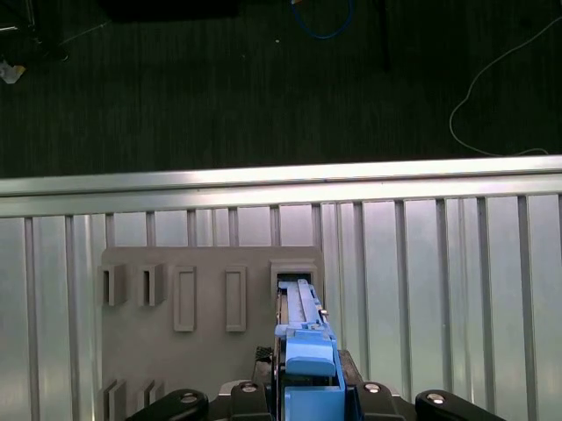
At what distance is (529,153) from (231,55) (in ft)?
3.44

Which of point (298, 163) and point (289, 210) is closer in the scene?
point (289, 210)

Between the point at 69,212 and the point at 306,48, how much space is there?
1.02m

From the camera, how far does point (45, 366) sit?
1.079ft

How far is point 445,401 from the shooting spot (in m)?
0.10

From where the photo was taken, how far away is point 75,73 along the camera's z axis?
3.717 feet

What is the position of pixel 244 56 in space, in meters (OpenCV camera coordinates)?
(-0.121, -0.522, 1.138)

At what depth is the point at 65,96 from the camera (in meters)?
1.13

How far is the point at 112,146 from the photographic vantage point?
113.0cm

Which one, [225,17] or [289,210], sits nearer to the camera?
[289,210]

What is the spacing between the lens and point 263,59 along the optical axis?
1139 mm

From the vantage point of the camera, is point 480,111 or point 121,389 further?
point 480,111

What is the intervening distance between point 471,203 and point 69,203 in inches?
15.24

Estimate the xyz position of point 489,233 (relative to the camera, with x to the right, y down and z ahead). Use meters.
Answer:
(0.201, 0.018, 0.332)

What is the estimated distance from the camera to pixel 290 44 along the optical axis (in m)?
1.14

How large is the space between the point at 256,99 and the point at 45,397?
38.98 inches

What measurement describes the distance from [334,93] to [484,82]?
0.51 metres

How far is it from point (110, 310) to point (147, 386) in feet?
0.26

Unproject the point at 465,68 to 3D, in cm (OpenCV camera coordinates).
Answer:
(62.3, -49.4, 116.0)

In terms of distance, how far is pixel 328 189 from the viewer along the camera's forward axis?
33.3 cm

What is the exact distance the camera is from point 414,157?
1.15 m
